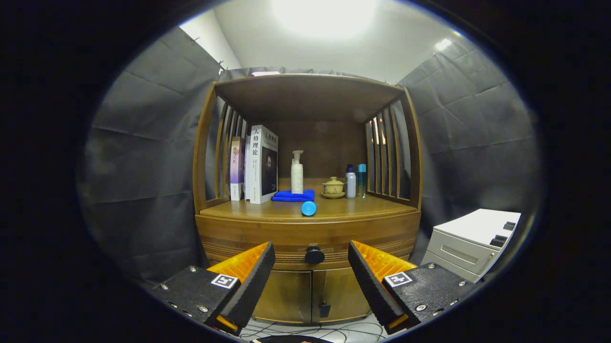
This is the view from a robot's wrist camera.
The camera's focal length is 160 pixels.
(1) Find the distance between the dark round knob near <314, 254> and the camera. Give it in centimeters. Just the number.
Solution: 25.0
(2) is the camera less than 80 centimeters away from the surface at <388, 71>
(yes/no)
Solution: no
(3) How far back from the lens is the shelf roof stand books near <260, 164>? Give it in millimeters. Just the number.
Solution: 451
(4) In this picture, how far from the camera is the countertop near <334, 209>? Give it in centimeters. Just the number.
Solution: 38.5
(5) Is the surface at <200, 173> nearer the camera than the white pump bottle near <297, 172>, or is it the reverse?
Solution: surface at <200, 173>
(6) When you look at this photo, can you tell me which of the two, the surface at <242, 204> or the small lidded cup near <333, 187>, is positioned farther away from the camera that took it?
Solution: small lidded cup near <333, 187>
